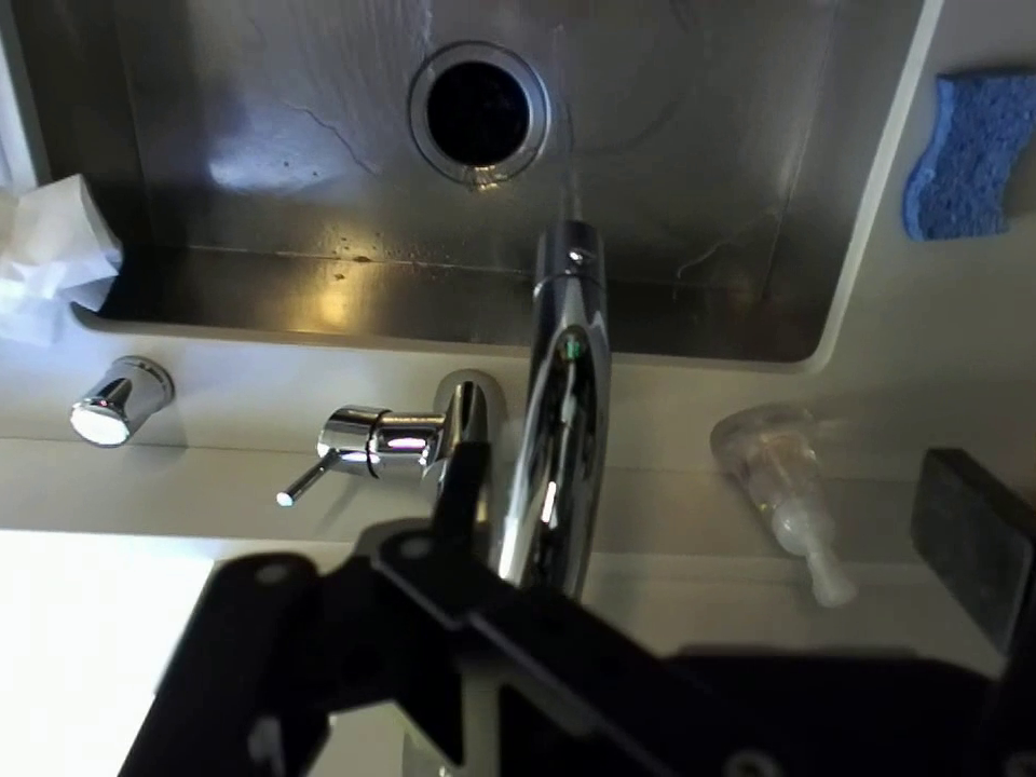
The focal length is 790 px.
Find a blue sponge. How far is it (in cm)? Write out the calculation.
Location: (976, 158)
Endpoints: (928, 140), (1015, 165)
Apparent size = sqrt((1015 - 928)^2 + (165 - 140)^2) = 91 px
Actual size ≈ 6.3 cm
Depth = focal length * actual size / apparent size = 790 * 6.3 / 91 = 54.7 cm
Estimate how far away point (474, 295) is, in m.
0.703
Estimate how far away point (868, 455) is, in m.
0.676
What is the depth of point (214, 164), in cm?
68.0
